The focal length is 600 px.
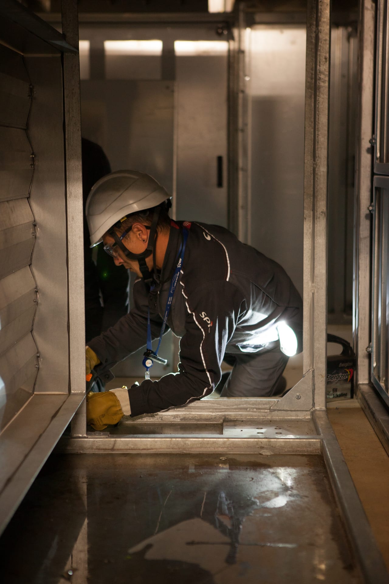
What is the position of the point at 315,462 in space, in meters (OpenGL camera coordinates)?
(0.40, -0.56, -1.95)

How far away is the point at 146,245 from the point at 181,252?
133mm

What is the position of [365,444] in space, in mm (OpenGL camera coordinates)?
(626, -558, -2193)

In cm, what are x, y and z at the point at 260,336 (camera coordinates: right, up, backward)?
(29, -20, -265)

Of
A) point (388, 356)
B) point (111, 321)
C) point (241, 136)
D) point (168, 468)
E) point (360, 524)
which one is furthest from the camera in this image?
point (241, 136)

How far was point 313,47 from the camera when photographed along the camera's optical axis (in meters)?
2.09

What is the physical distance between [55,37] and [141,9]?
266cm

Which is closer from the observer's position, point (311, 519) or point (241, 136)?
point (311, 519)

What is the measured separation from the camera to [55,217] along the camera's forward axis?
2.06 meters

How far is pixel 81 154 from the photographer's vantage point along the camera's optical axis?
2008 mm

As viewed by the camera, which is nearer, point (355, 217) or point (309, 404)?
point (309, 404)

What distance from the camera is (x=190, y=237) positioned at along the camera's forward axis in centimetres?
227

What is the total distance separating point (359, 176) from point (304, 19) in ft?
7.19

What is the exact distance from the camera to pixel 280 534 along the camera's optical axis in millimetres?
1560

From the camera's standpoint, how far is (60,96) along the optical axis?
2002 millimetres

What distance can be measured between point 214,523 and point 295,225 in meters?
3.34

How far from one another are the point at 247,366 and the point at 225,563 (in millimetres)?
1489

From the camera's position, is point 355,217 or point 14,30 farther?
point 355,217

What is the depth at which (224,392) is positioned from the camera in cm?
308

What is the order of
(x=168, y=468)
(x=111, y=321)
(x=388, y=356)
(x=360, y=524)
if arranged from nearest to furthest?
1. (x=360, y=524)
2. (x=168, y=468)
3. (x=388, y=356)
4. (x=111, y=321)

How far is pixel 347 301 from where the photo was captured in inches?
187

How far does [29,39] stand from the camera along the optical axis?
1.84 meters

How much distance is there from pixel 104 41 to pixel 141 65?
30 cm
